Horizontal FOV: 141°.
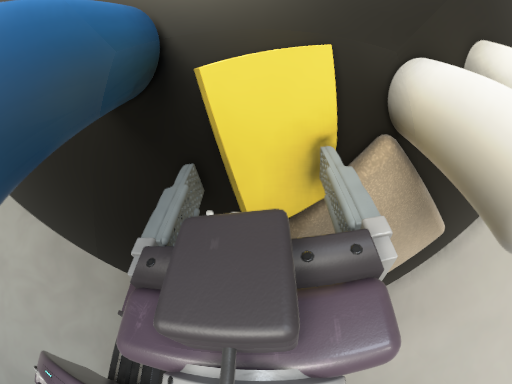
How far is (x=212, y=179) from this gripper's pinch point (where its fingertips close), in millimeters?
51

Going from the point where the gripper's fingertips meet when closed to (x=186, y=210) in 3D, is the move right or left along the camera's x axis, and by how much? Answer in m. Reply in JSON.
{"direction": "left", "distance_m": 0.048}

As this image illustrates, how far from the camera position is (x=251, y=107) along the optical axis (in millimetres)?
105

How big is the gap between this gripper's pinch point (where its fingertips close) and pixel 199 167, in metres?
0.06

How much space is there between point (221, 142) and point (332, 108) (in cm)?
7.6

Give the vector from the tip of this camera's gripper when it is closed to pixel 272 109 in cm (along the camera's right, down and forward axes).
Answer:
(0.8, -2.9, -4.7)

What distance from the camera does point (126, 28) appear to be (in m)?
0.07

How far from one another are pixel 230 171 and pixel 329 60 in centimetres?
9.5

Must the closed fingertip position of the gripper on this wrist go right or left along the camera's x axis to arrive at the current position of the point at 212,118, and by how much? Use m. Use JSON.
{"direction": "left", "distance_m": 0.026}

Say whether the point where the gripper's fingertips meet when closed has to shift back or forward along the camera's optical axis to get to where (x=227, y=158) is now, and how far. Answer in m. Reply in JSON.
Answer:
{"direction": "back", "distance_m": 0.040}

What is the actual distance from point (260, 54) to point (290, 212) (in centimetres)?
11.3

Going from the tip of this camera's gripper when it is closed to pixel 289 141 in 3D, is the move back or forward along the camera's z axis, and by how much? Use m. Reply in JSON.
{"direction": "back", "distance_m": 0.031}

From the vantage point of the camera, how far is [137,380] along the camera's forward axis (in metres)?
0.37

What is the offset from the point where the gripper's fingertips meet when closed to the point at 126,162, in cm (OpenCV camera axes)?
(-12.8, -1.2, 1.7)

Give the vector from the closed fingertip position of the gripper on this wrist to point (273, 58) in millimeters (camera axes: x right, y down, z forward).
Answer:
(8, -54, -64)

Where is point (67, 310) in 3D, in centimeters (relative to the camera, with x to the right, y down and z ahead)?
(-169.1, 106.3, 108.4)

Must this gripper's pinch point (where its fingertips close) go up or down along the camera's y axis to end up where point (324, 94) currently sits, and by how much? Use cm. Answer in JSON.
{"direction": "up", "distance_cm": 4.4}

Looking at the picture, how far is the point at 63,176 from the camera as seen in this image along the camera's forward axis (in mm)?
182

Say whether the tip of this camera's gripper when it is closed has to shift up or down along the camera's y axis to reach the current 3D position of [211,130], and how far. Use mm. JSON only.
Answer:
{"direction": "up", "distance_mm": 32}

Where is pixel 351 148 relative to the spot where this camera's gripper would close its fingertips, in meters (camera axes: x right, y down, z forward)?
(0.082, -0.021, 0.008)
